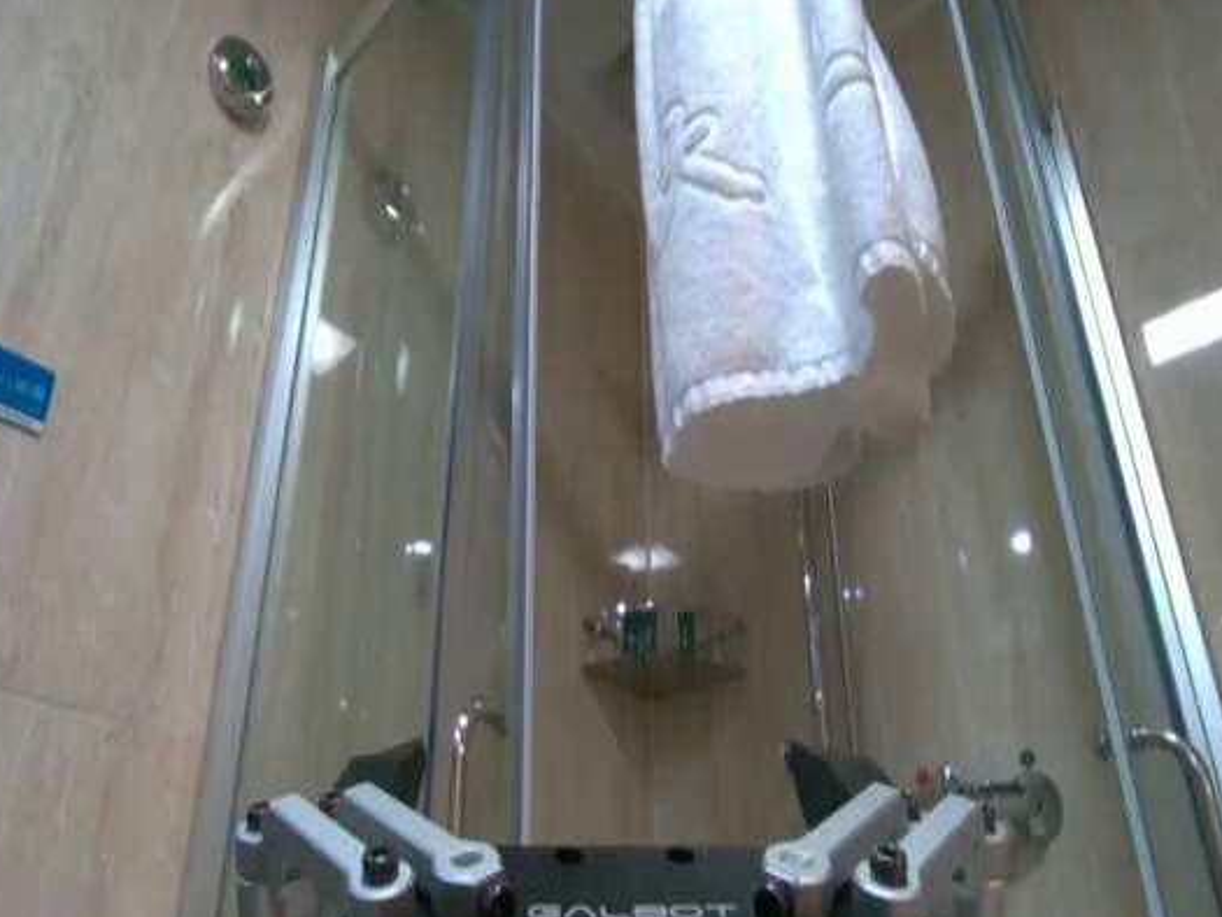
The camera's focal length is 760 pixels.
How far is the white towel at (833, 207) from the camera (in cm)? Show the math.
Real size: about 20.6 cm
Edges: (646, 219), (934, 202)
Size in pixels = sqrt((934 - 646)^2 + (219 - 202)^2) = 289 px
Depth = focal length * real size / size in pixels = 760 * 20.6 / 289 = 54.2 cm
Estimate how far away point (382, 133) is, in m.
1.143
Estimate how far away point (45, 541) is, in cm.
78.9
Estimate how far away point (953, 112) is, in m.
1.347
